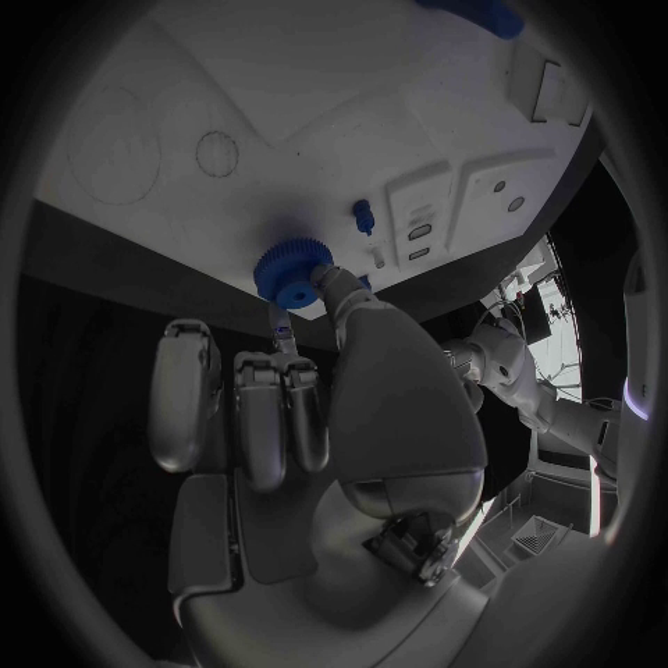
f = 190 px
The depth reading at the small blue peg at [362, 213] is 12.6 cm.
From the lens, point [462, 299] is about 46.0 cm away.
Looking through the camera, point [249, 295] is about 20.8 cm away.
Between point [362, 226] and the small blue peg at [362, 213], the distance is 0.8 cm.
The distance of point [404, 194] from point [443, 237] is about 9.4 cm.
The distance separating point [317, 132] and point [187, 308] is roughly 20.6 cm.
